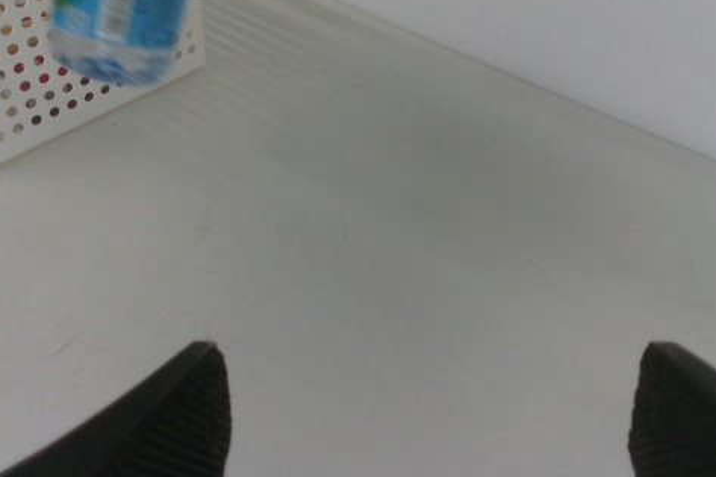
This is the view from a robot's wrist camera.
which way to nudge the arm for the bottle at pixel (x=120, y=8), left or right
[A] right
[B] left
[B] left
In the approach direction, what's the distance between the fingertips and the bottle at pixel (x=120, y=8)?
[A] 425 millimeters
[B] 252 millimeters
[B] 252 millimeters
